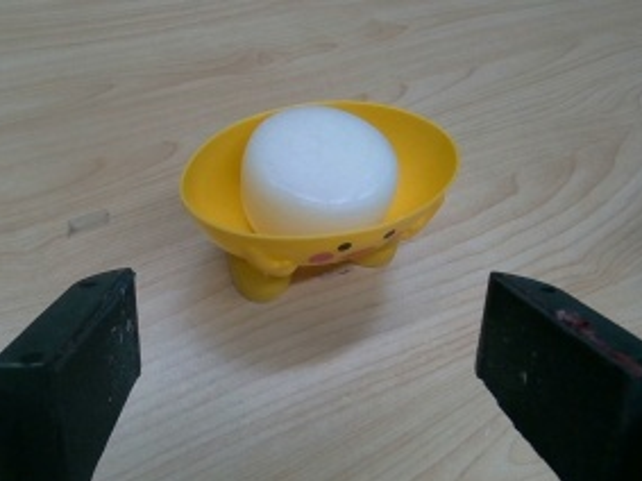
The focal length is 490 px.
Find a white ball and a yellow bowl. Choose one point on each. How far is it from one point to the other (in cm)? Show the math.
White ball: pixel (318, 164), depth: about 19.4 cm
Yellow bowl: pixel (266, 257), depth: about 19.5 cm
Gap across the image: about 4.2 cm
Depth gap = 19.5 - 19.4 = 0.1 cm
Total distance = sqrt(gap across the image^2 + depth gap^2) = sqrt(4.2^2 + 0.1^2) = 4.2 cm
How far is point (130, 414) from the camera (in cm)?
19.8
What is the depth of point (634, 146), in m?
0.328
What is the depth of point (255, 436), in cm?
19.8
